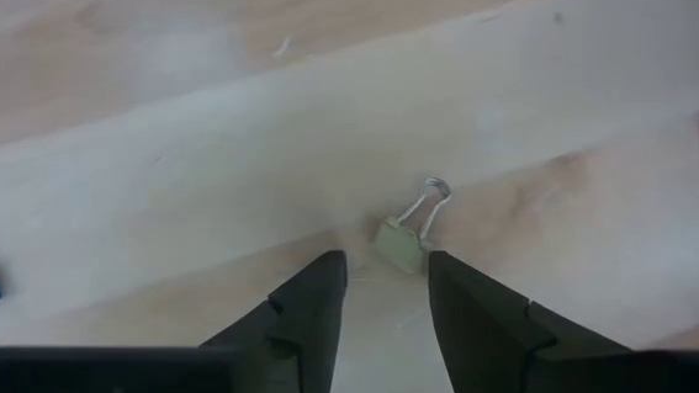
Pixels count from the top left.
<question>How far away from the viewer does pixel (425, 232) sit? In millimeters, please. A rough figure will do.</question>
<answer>105 mm.</answer>
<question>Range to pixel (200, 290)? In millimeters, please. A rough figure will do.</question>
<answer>96 mm.</answer>
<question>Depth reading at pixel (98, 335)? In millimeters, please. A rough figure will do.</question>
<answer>93 mm.</answer>
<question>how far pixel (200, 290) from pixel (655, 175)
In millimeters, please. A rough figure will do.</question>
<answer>125 mm.</answer>
